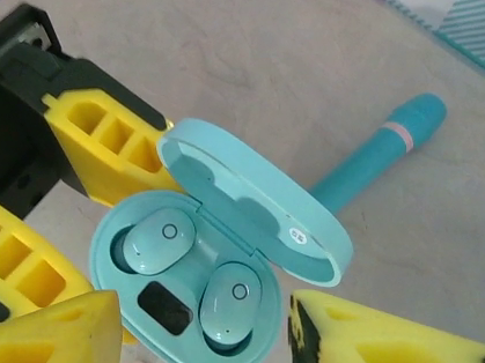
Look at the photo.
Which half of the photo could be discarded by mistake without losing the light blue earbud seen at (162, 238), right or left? Right.
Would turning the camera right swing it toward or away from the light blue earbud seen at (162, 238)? Away from.
